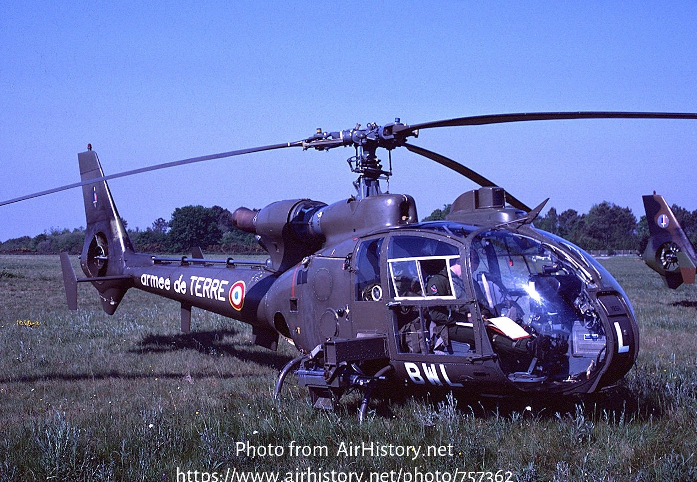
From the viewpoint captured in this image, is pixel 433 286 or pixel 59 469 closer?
pixel 59 469

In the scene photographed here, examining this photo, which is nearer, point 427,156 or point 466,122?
point 466,122

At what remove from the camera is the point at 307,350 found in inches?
304

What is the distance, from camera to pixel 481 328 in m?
5.70

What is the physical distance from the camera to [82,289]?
29.3 m

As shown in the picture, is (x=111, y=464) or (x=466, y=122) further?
(x=466, y=122)

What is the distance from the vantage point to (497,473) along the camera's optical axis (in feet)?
16.4

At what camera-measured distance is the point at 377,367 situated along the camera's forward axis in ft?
21.6

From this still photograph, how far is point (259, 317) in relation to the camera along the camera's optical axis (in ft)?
29.5

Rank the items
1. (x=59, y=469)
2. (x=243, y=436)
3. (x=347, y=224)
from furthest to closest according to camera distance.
(x=347, y=224)
(x=243, y=436)
(x=59, y=469)

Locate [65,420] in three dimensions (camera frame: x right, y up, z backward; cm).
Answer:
(-329, -209, -669)

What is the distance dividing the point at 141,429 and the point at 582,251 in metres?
5.13

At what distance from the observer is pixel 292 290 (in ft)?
26.3

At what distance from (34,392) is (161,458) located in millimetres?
4134

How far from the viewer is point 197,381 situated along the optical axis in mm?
9193

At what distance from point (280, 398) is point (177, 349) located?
548cm

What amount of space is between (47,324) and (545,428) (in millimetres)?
13552

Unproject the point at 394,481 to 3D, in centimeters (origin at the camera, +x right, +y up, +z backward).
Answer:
(40, -206, -493)

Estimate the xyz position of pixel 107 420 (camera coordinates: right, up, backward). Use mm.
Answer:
(-2782, -2074, -6643)

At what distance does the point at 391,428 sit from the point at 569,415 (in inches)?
73.7

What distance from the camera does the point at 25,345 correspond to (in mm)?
11866

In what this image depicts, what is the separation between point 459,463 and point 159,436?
3046mm

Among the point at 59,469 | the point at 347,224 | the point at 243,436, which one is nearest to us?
the point at 59,469
